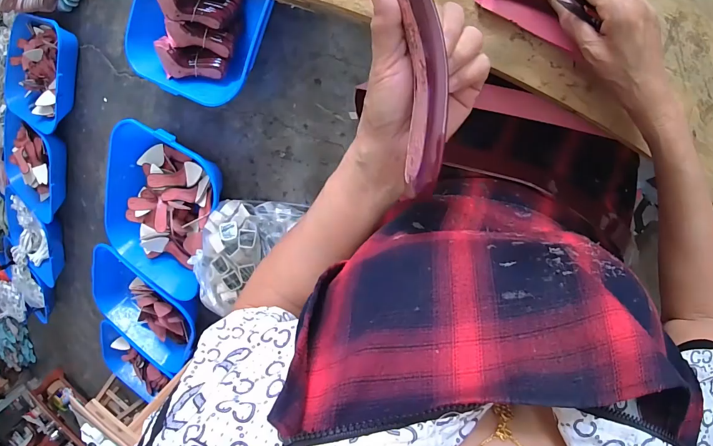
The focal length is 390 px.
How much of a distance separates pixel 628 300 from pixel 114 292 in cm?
193.7

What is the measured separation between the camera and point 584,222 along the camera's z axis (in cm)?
38.3

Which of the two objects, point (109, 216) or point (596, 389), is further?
point (109, 216)

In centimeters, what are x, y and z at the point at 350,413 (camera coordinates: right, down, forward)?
(-0.2, 8.7, 16.0)

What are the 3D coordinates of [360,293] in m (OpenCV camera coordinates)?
(0.002, 0.039, 0.212)

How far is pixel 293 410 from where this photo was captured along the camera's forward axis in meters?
0.160

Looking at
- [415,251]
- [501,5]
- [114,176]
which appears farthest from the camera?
[114,176]

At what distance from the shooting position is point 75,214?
5.183ft

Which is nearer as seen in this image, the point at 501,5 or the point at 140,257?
the point at 501,5

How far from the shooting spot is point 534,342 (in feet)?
0.554

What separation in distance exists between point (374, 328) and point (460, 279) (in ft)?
0.177

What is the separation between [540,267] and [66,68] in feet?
5.595

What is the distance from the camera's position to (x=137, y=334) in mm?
1637

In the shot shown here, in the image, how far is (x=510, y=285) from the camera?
189mm

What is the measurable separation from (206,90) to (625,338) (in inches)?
42.66

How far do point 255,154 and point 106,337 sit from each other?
4.763 feet

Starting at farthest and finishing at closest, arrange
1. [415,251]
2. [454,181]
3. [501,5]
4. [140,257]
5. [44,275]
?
[44,275]
[140,257]
[454,181]
[501,5]
[415,251]

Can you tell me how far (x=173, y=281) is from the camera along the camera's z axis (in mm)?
1341

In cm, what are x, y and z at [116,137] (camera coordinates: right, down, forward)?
(-84.1, -28.5, 113.2)

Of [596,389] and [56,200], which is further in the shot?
[56,200]

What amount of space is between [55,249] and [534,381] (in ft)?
7.398

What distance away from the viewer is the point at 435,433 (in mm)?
142

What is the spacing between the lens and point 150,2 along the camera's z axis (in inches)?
35.32
